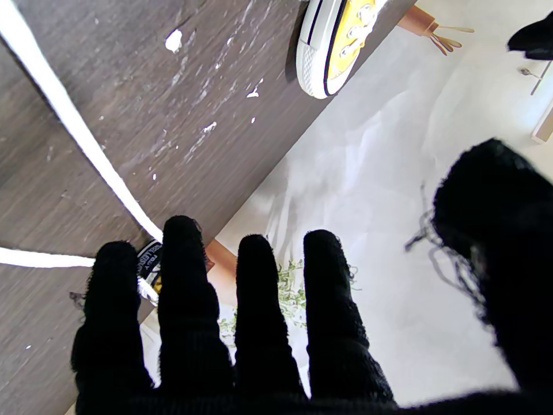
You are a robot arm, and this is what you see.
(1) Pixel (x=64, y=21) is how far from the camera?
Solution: around 0.103 m
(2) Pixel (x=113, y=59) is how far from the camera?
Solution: around 0.132 m
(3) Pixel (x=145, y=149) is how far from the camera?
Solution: around 0.200 m
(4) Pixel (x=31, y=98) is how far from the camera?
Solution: around 0.114 m
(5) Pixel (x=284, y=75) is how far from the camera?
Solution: around 0.339 m
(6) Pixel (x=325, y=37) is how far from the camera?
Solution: around 0.289 m
